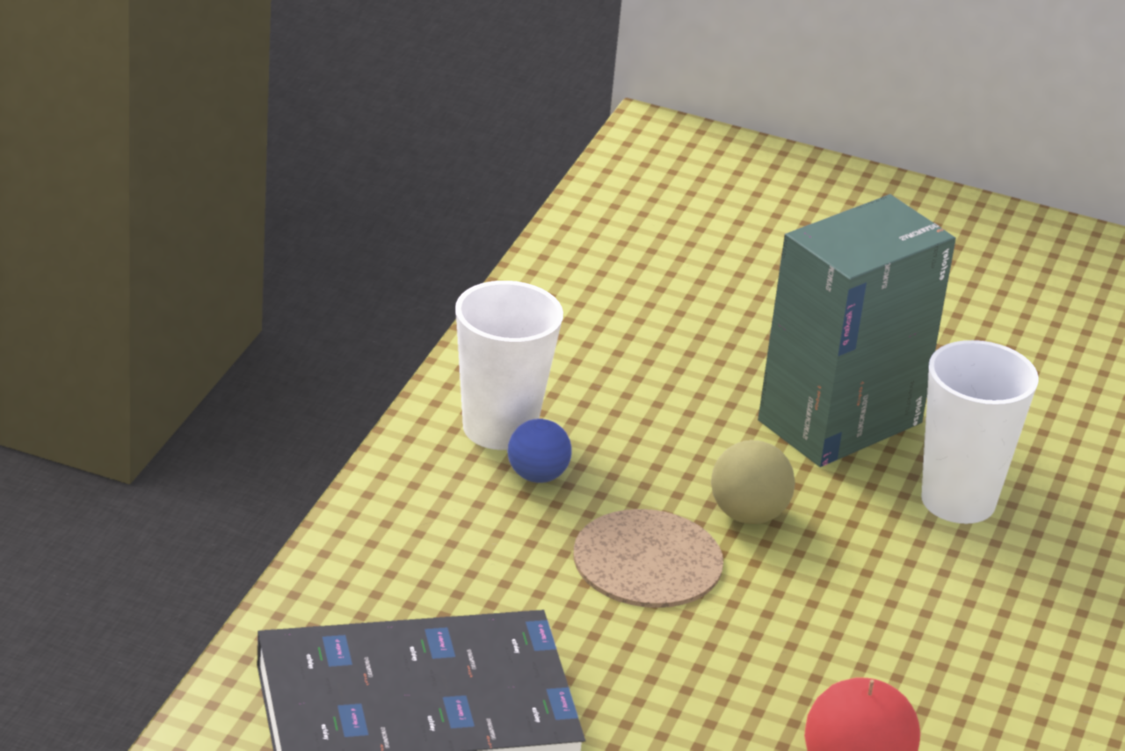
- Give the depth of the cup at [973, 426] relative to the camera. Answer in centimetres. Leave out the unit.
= 197
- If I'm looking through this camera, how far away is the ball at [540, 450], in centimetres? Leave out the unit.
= 200
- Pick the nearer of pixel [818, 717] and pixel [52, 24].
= pixel [818, 717]
